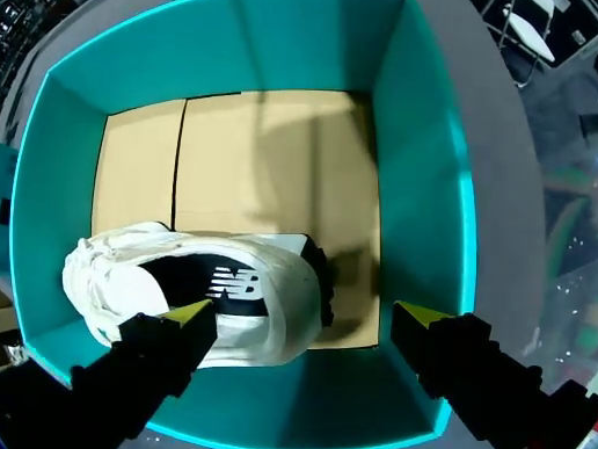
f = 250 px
Find the real distance, not the image one, between the spot at pixel (x=344, y=403) and the spot at pixel (x=310, y=406). Use centimeters. Digits only.
Answer:
2.4
How far away from the viewer does the spot at pixel (x=310, y=406) sit? Use centimeters. Digits only.
Answer:
13.2
I need the depth offset of the spot at pixel (x=283, y=104) relative to the spot at pixel (x=344, y=403), please. Use centimeters. Digits only.
Answer:
10.8
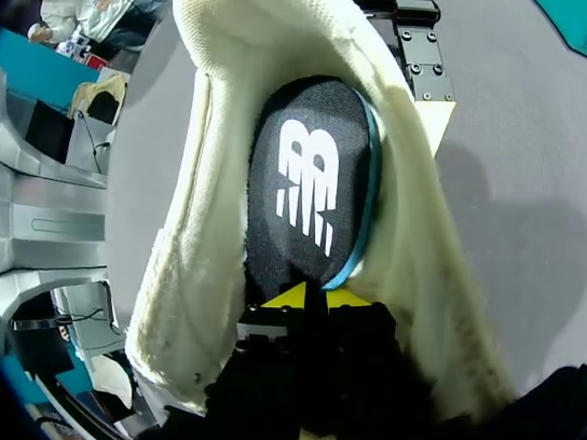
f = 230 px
Find the real distance, not the image one, between the spot at pixel (x=276, y=175) and the spot at pixel (x=503, y=209). Use centimeters. Digits only.
Answer:
13.5
How far away from the viewer does the spot at pixel (x=276, y=175) sit? Use centimeters. Digits only.
Answer:
11.0
